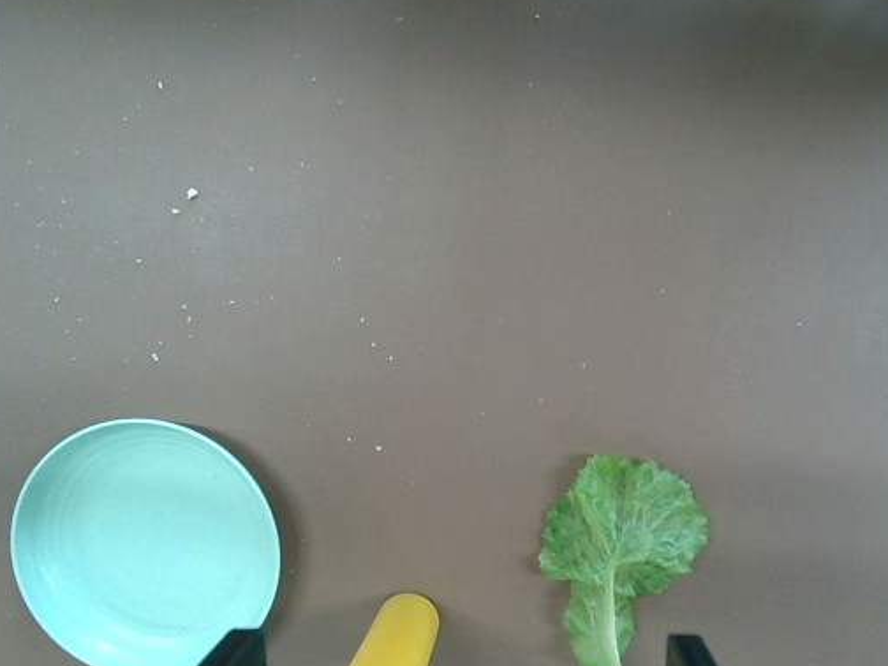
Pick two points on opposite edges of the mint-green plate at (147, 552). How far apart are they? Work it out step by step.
Real size ≈ 19.4 cm
Edge pixels: (35, 619), (248, 474)
Size in the image = √((248 − 35)² + (619 − 474)²) = 258 px
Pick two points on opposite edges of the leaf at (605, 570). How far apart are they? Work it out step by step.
Real size ≈ 14.3 cm
Edge pixels: (569, 638), (660, 467)
Size in the image = √((660 − 569)² + (638 − 467)²) = 194 px
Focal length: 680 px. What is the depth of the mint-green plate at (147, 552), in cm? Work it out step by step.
Distance = focal length × real size ÷ size in the image = 680 × 19.4 ÷ 258 = 51.1 cm
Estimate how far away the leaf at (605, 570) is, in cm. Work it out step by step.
Distance = focal length × real size ÷ size in the image = 680 × 14.3 ÷ 194 = 50.1 cm
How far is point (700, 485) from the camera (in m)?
0.510
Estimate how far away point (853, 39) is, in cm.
47.1
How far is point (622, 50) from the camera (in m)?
0.474
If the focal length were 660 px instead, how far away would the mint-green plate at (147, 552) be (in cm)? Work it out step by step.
Distance = focal length × real size ÷ size in the image = 660 × 19.4 ÷ 258 = 49.6 cm
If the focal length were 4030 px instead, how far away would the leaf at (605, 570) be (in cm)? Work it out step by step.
Distance = focal length × real size ÷ size in the image = 4030 × 14.3 ÷ 194 = 297.1 cm
